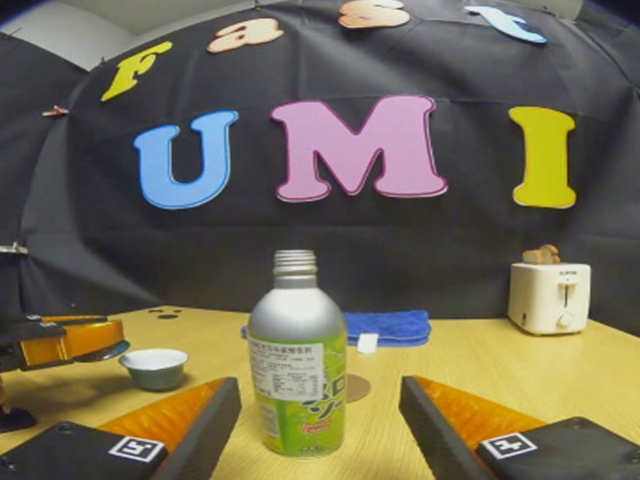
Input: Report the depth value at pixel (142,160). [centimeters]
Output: 74.0 cm.
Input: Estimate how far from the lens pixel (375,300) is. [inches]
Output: 26.7 in.
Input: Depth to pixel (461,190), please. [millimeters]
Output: 603 mm.
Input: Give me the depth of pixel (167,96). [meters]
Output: 0.723 m.
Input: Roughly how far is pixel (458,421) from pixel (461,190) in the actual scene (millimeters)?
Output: 598 mm.
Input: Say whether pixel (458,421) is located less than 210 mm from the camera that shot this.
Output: Yes.
